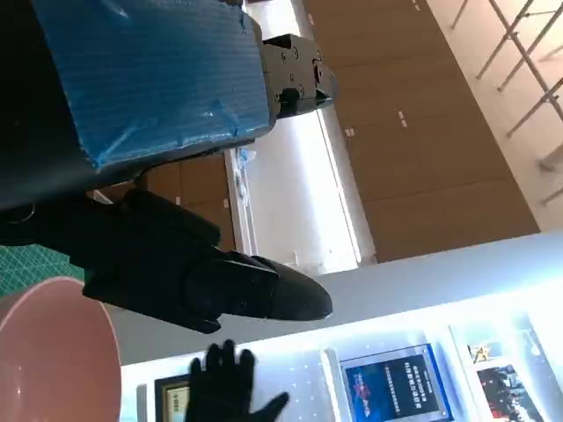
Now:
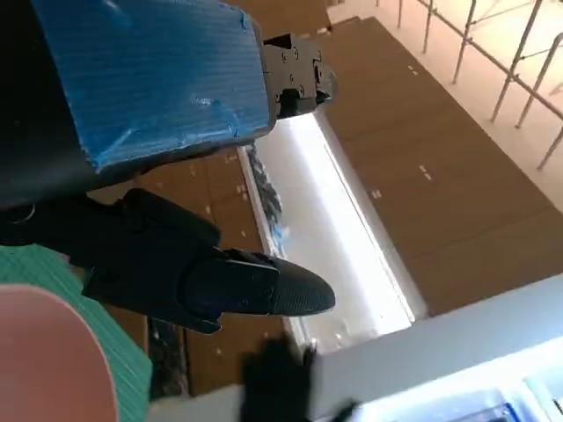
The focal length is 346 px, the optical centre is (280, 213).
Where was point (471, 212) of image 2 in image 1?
[437, 167]
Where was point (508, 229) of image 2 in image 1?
[465, 189]
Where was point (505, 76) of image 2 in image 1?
[504, 31]
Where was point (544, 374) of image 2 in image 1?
[464, 323]
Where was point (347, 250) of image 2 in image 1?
[309, 183]
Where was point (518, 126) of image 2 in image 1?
[501, 88]
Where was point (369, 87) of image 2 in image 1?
[366, 13]
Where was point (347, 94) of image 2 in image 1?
[342, 16]
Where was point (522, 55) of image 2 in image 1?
[527, 12]
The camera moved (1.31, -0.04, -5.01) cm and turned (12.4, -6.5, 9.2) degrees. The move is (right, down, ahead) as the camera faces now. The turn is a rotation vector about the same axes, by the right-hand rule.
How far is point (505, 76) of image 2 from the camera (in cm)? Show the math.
Same point in image 1: (504, 31)
Lens distortion: small
Corrected for the turn = (504, 31) rotated by (-12.4, 6.5, -9.2) degrees = (512, 74)
Disparity in x = 512 - 505 = 7 px, too small to triangulate
Depth ≈ 272.9 cm
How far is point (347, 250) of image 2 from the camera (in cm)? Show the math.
Same point in image 1: (309, 183)
Lens distortion: small
Corrected for the turn = (309, 183) rotated by (-12.4, 6.5, -9.2) degrees = (350, 251)
Disparity in x = 350 - 347 = 3 px, too small to triangulate
Depth ≈ 214.0 cm
